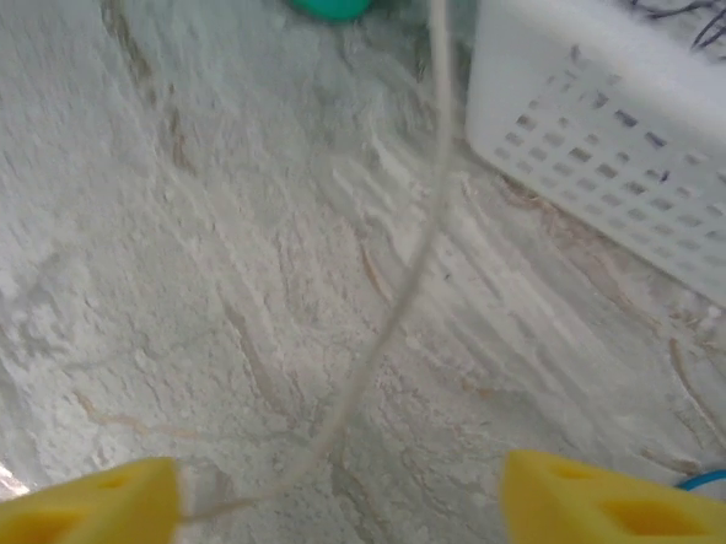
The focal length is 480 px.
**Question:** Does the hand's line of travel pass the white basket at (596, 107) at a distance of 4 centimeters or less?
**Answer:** no

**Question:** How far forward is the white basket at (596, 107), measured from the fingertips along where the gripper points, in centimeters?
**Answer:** About 7.5 centimeters.

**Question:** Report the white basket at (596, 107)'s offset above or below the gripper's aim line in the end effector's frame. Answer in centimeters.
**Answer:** Up 6.3 centimeters.

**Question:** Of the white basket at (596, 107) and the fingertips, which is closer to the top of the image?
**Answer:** The white basket at (596, 107).

